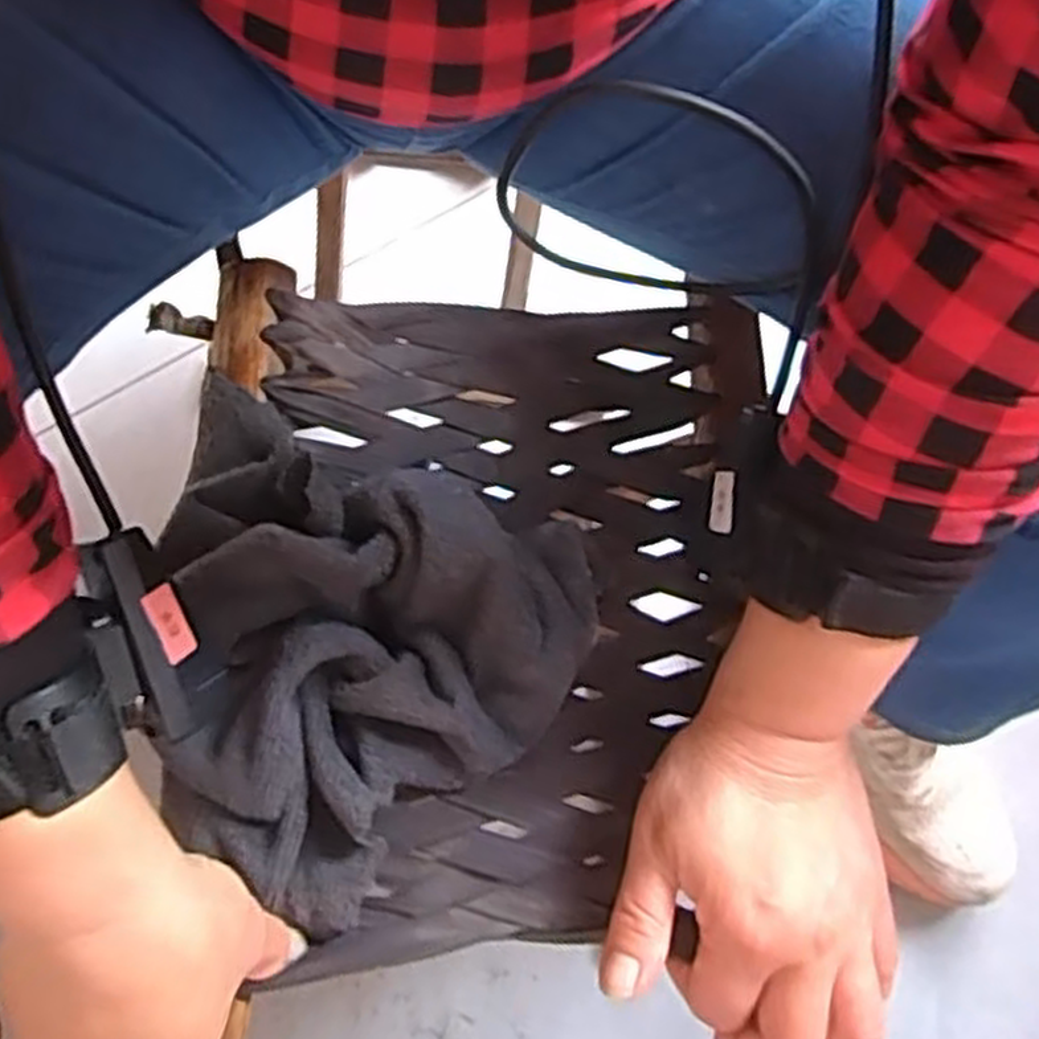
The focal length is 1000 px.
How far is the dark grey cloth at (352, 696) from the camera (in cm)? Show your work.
Edges: (449, 477), (265, 909)
Actual span: about 18.0 cm
Apparent span = sqrt((449 - 265)^2 + (909 - 477)^2) = 470 px
Distance from the camera = focal length * actual span / apparent span = 1000 * 18.0 / 470 = 38.3 cm
